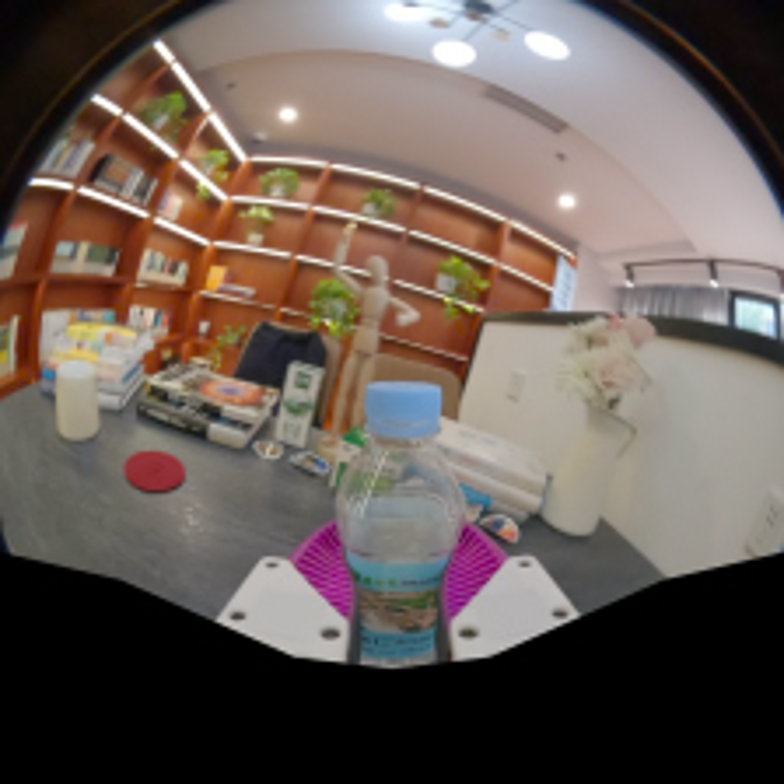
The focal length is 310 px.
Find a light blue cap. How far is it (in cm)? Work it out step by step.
Location: (404, 411)
Opposite edges: (402, 383), (402, 435)
Size in pixels = 435 - 383 = 52 px
True size ≈ 1.7 cm
Distance from the camera = focal length * true size / size in pixels = 310 * 1.7 / 52 = 10.1 cm
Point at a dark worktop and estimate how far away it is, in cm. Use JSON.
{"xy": [159, 526], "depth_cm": 19.9}
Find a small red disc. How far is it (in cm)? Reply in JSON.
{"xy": [155, 470], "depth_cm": 26.9}
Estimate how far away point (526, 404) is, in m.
0.905
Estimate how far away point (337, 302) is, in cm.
218.9
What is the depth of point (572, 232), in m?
2.199
